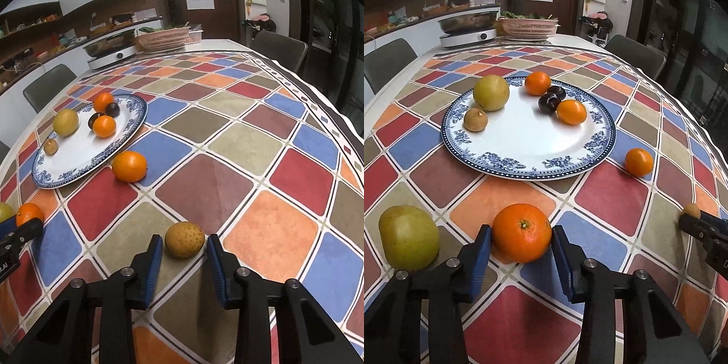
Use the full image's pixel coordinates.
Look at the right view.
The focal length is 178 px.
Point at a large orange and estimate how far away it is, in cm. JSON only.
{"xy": [522, 240], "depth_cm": 9.7}
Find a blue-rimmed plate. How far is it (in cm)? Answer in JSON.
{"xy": [524, 173], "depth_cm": 15.0}
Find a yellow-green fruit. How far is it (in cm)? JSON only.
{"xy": [492, 92], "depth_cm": 19.0}
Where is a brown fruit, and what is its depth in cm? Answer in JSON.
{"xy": [475, 120], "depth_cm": 18.3}
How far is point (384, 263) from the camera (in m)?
0.11
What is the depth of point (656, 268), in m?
0.11
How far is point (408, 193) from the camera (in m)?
0.15
